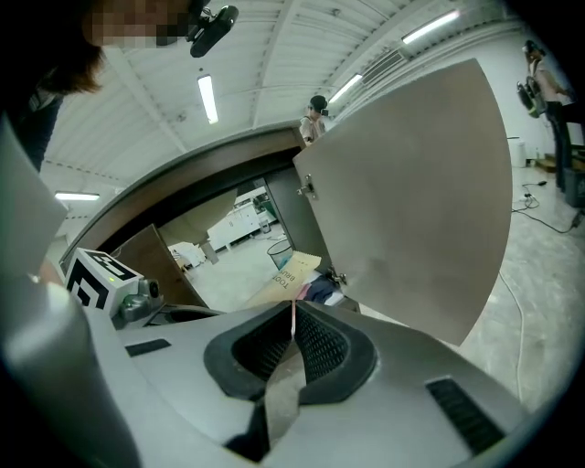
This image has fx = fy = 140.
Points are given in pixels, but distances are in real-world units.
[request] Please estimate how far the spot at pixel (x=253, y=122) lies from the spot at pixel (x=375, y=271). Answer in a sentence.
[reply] It's about 4.204 metres.
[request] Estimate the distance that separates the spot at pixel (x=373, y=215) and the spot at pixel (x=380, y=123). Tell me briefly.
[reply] roughly 0.141 metres
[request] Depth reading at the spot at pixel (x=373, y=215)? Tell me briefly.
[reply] Somewhere near 0.217 metres.
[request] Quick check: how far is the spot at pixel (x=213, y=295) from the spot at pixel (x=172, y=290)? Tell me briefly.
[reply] Around 1.402 metres.
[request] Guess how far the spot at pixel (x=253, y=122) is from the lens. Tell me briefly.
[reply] Around 2.981 metres.
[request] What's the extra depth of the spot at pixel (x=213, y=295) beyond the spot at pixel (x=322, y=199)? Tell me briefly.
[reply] By about 1.042 metres.
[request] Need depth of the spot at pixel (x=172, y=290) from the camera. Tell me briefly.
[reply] 0.237 metres from the camera.
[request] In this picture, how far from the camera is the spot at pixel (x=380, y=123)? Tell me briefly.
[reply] Around 0.134 metres.
